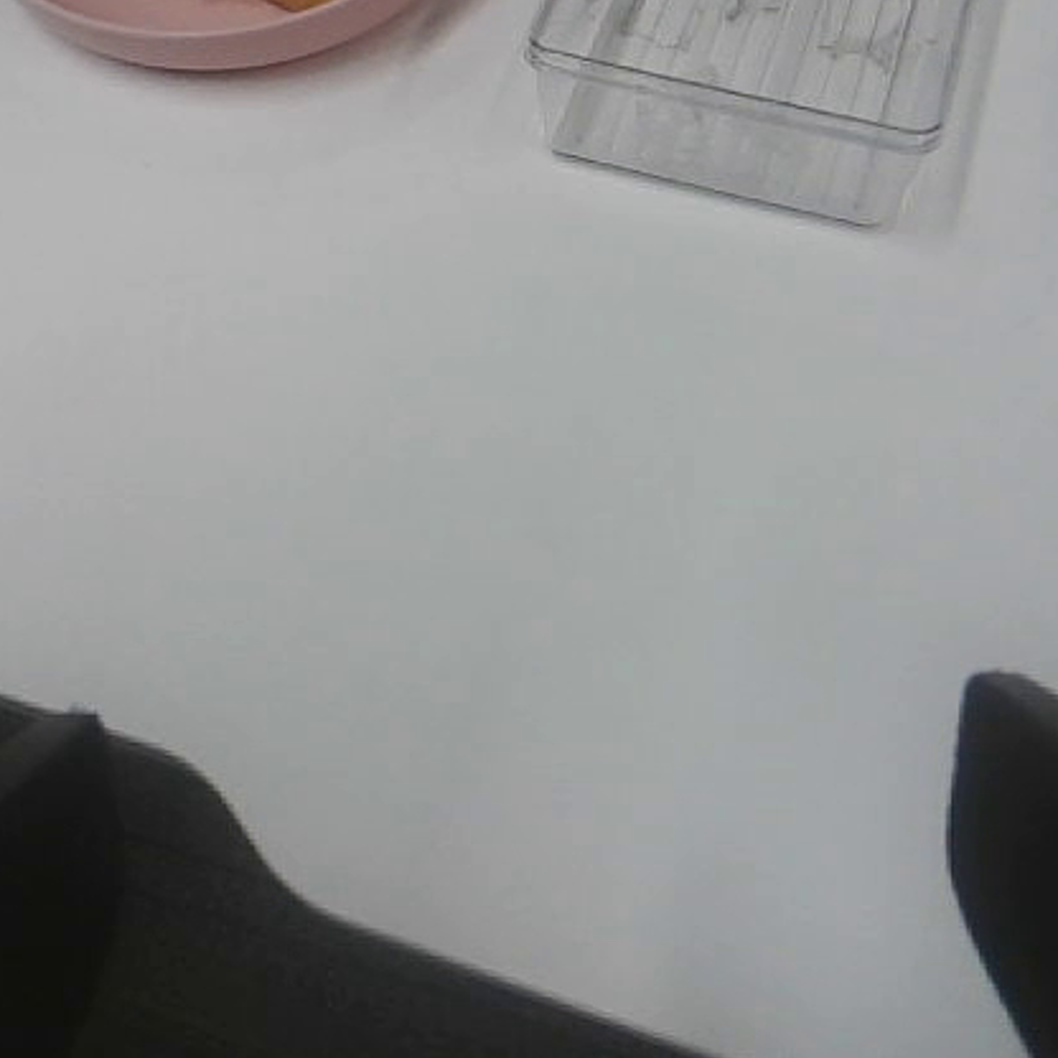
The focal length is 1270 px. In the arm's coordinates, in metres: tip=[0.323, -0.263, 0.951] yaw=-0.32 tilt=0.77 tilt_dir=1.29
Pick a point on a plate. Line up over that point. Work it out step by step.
Plate: at (130, 16)
Spot straight below the gripper: (526, 920)
Gap right in the picture: about -0.144 m
Gap up in the picture: about 0.320 m
Picture right, in the arm's axes = (cos(yaw), sin(yaw)) = (cos(-0.32), sin(-0.32)) = (0.949, -0.315)
Picture up, in the arm's axes = (-sin(yaw), cos(yaw)) = (0.315, 0.949)
Move = gap right * picture right + gap up * picture up = -0.144 * (0.949, -0.315) + 0.320 * (0.315, 0.949) = (-0.036, 0.349) m
New position = tip + move = (0.323, -0.263) + (-0.036, 0.349) = (0.287, 0.086) m
Distance to move = sqrt((-0.036)^2 + 0.349^2) = 0.351 m
Already lined up (within 0.02 m)? 0.351 >= 0.02, so no
